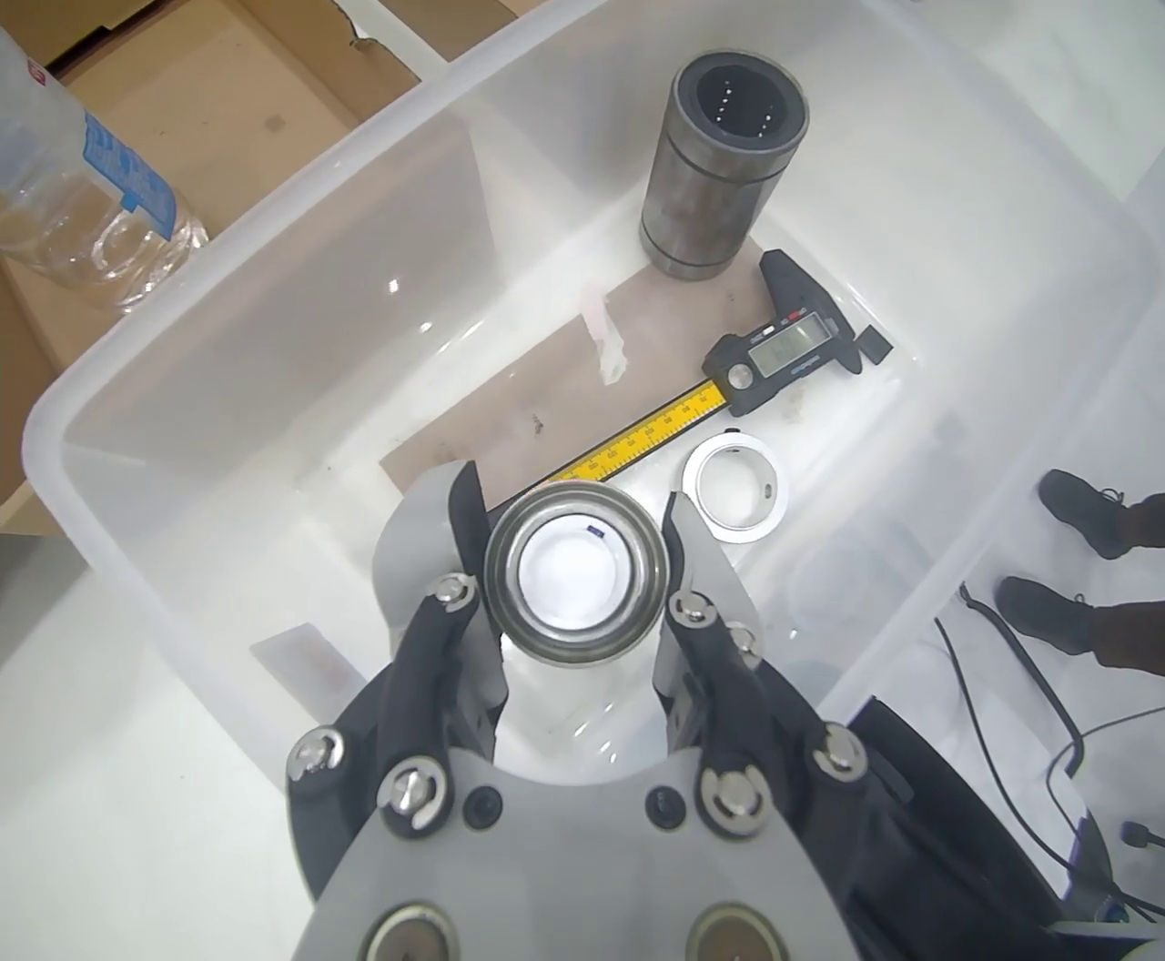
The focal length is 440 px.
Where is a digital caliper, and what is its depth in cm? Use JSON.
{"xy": [774, 350], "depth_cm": 19.4}
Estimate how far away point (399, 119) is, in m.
0.118
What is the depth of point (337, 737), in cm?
7.1
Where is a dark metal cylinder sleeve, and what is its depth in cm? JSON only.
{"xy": [719, 165], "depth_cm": 15.2}
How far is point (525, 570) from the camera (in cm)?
10.6
